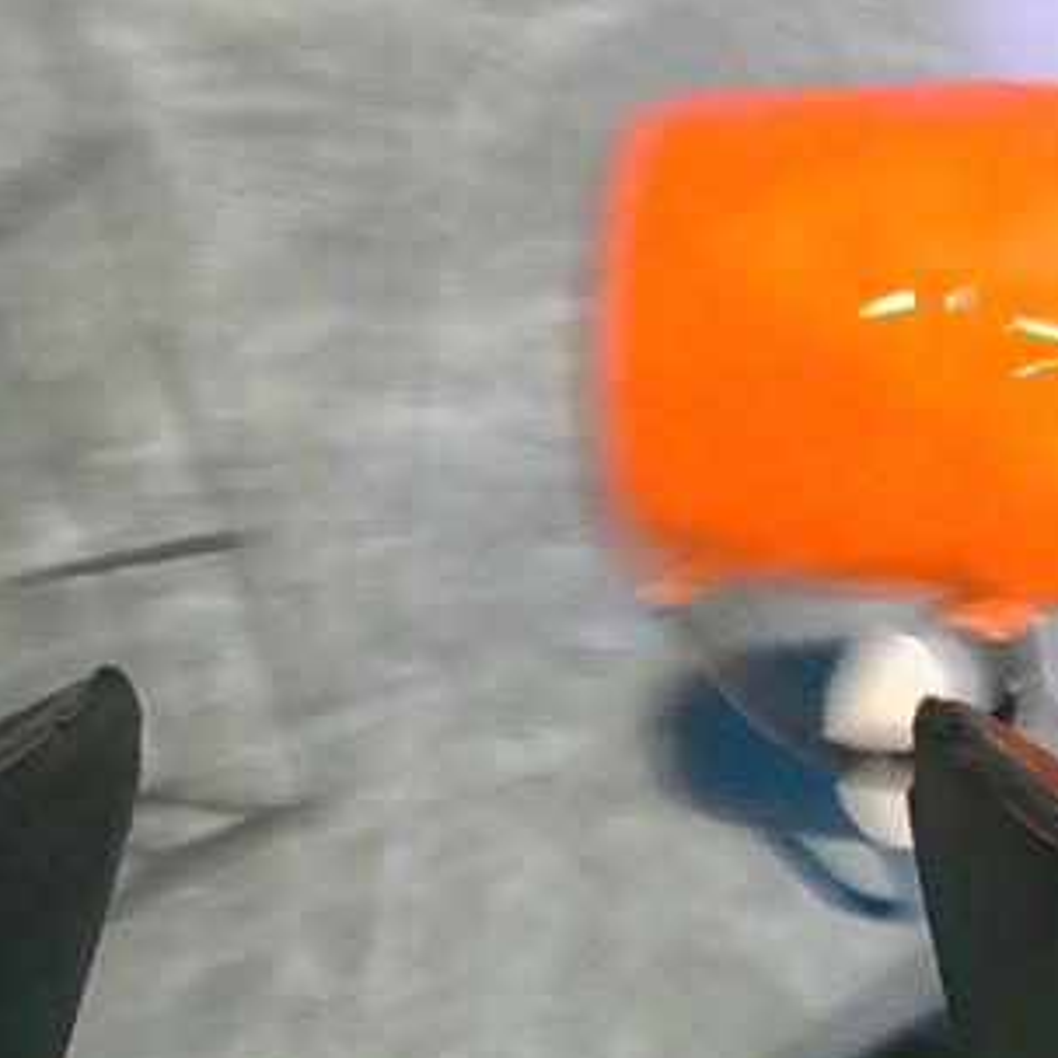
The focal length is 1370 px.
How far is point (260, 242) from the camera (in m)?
0.49
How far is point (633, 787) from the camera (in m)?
0.58
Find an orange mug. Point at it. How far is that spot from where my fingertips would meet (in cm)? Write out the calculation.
Where the fingertips would meet: at (520, 719), depth ≈ 14.9 cm
Orange mug: at (902, 312), depth ≈ 20.2 cm
Forward = object depth - fingertip depth = 20.2 - 14.9 = 5.3 cm
Right of the fingertips ≈ 5.4 cm
Down from the fingertips ≈ -5.4 cm
Straight-line distance = sqrt(forward^2 + right^2 + down^2) = sqrt(5.3^2 + 5.4^2 + (-5.4)^2) = 9.3 cm
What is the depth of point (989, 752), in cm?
12.5
